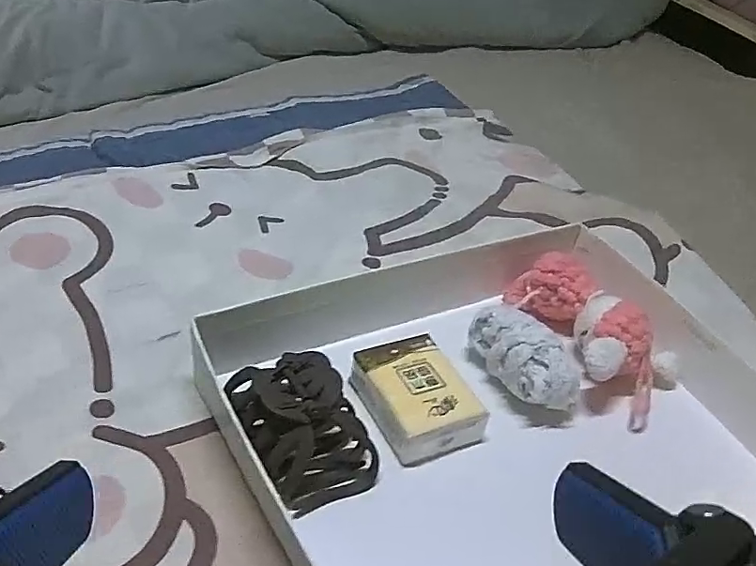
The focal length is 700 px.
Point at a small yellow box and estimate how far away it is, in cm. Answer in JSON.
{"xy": [426, 409], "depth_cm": 38.5}
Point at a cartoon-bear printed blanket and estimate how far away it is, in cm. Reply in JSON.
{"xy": [40, 308], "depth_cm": 44.4}
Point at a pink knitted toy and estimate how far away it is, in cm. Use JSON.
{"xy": [614, 333], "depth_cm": 42.3}
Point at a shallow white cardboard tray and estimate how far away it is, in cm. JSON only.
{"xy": [447, 562], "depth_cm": 33.9}
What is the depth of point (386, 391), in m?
0.394
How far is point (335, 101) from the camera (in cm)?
75.3
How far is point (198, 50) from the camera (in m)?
0.763
